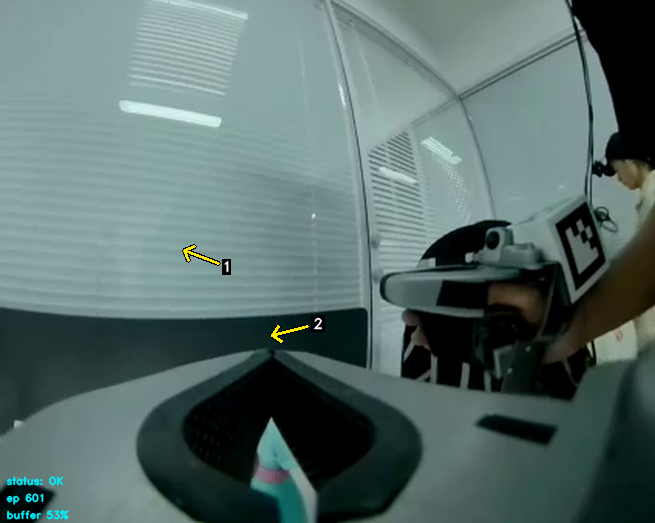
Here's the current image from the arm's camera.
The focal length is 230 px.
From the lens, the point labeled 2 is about 42.8 centimetres away.
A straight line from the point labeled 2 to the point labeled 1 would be 23.1 centimetres long.
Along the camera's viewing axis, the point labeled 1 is 36.9 centimetres out.
